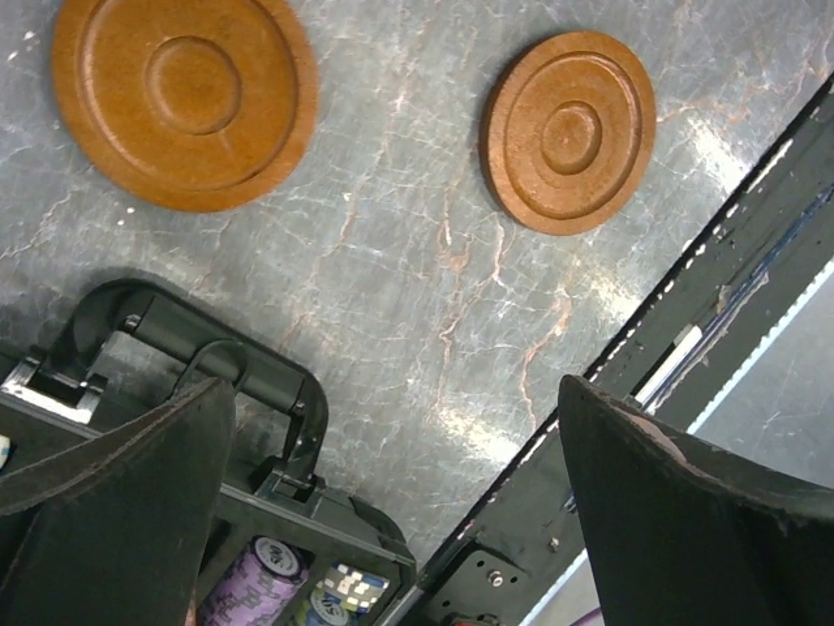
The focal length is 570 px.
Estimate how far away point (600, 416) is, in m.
0.116
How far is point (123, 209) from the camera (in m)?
0.261
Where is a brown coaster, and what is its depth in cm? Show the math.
Location: (185, 77)
Edges: (59, 105), (316, 105)
Size in the image = 316 - 59 = 257 px
Real size: about 10.7 cm
Depth = focal length * real size / size in the image = 570 * 10.7 / 257 = 23.7 cm
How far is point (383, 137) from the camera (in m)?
0.290
